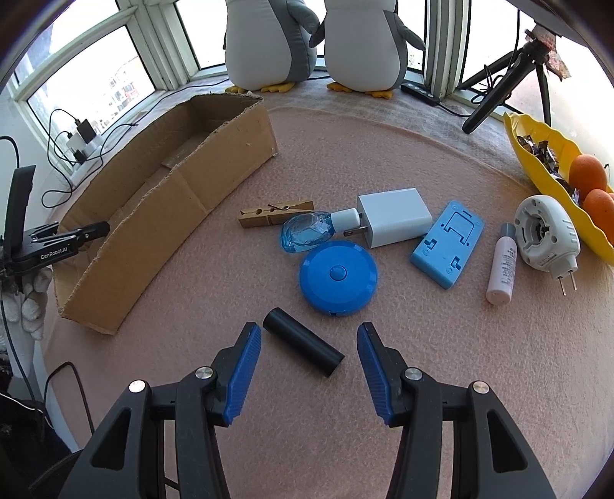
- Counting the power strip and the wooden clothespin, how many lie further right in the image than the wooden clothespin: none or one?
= one
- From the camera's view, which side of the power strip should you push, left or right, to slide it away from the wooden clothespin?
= left
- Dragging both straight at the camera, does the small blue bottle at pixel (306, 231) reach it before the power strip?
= yes
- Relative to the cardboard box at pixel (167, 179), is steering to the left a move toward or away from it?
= toward
